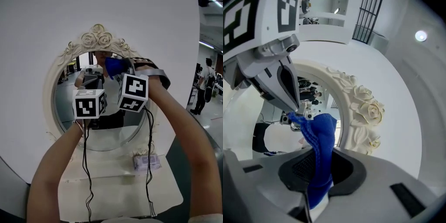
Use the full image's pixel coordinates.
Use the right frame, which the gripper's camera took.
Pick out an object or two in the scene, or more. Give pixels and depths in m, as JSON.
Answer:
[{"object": "cloth", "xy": [321, 140], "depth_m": 0.083}]

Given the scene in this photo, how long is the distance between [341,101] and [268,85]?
156mm

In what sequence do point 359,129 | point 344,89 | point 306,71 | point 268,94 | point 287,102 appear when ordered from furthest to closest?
point 306,71 > point 344,89 > point 359,129 > point 287,102 > point 268,94

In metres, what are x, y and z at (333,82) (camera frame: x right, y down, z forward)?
(-0.002, -0.087, 0.186)

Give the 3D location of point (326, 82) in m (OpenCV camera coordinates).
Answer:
(-0.024, -0.096, 0.207)

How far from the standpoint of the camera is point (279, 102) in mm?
79

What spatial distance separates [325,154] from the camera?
7.6 cm

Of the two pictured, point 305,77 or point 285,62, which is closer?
point 285,62

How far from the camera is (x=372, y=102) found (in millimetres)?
133

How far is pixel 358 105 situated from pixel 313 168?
0.139 metres

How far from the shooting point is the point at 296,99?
0.118 metres

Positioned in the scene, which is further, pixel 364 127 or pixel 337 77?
pixel 337 77

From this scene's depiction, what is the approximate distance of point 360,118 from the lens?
0.124 metres

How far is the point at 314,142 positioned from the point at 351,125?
2.94 inches

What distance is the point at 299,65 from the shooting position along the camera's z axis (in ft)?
0.673

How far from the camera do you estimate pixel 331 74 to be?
0.621 ft

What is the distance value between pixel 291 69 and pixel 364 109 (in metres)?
0.162

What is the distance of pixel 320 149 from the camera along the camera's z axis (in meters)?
0.078
